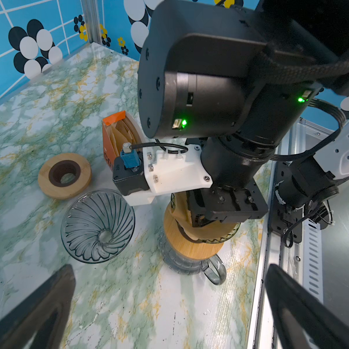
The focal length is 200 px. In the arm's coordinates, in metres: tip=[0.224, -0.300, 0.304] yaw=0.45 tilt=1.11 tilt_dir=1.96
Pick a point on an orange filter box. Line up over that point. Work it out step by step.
Orange filter box: at (116, 136)
Spot straight below the gripper: (144, 304)
Gap right in the image ~ -0.074 m
Gap up in the image ~ 0.248 m
Image right, in the arm's axes = (cos(yaw), sin(yaw)) = (cos(0.45), sin(0.45)) = (0.900, 0.435)
Image up, in the arm's axes = (-sin(yaw), cos(yaw)) = (-0.435, 0.900)
Move = gap right * image right + gap up * image up = -0.074 * (0.900, 0.435) + 0.248 * (-0.435, 0.900) = (-0.174, 0.191) m
New position = tip + move = (0.224, -0.300) + (-0.174, 0.191) = (0.050, -0.109) m
Distance to move = sqrt((-0.174)**2 + 0.191**2) = 0.258 m
Lined up already (within 0.02 m)? 0.258 >= 0.02, so no
